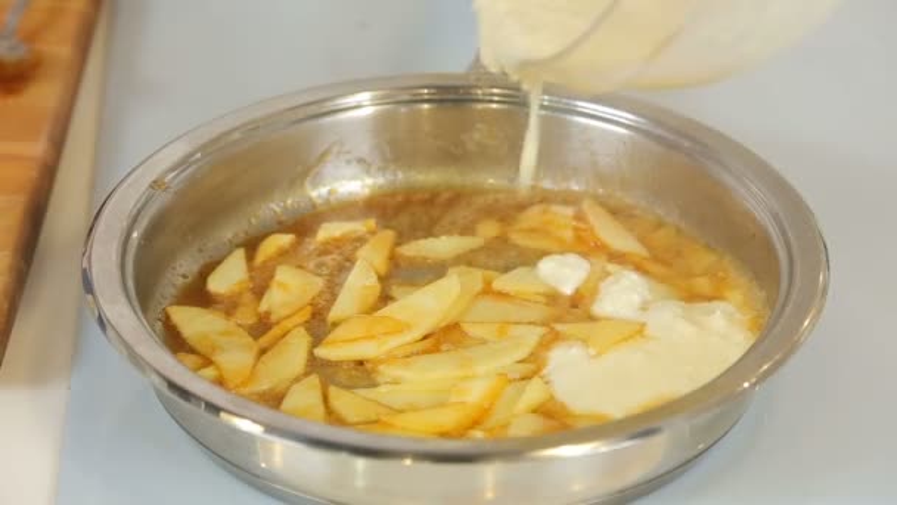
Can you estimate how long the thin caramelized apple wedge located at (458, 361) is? Approximately 63 mm.
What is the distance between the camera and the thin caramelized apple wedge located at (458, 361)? Approximately 751 mm.
